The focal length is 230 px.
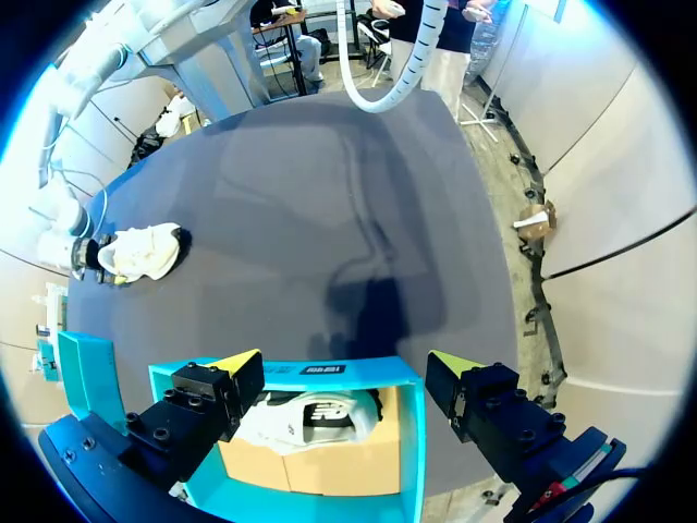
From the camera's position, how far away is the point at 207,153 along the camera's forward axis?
0.481 m

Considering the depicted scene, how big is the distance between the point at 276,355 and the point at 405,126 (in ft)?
1.789

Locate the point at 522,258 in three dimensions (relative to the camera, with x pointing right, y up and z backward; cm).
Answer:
(107.3, 5.1, -110.7)

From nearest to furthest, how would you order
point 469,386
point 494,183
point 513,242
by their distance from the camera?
point 469,386 → point 513,242 → point 494,183

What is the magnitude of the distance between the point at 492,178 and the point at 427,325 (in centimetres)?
141.9

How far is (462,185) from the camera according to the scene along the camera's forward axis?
405 millimetres

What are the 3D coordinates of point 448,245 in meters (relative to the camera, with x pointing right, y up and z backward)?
(0.180, 0.038, -0.379)

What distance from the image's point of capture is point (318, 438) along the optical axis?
0.803 ft

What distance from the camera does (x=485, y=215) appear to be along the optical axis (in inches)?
15.29

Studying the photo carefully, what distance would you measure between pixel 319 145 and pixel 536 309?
4.612 ft

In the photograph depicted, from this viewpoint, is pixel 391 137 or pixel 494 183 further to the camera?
pixel 494 183

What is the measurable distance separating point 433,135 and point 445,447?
64.4 cm

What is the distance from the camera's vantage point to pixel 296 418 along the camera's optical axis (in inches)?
9.09

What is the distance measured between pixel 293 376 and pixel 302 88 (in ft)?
5.267

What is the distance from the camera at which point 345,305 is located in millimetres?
367

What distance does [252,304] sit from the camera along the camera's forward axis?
1.240 feet

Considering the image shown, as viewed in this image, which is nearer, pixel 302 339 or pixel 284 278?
pixel 302 339

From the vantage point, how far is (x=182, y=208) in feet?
1.458

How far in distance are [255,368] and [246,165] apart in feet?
1.606

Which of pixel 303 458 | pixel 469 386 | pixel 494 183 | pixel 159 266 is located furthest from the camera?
pixel 494 183

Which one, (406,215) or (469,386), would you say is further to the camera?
(406,215)

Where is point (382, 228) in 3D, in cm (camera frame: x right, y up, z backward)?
(6.3, 6.7, -39.4)

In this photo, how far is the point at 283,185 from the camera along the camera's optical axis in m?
0.429
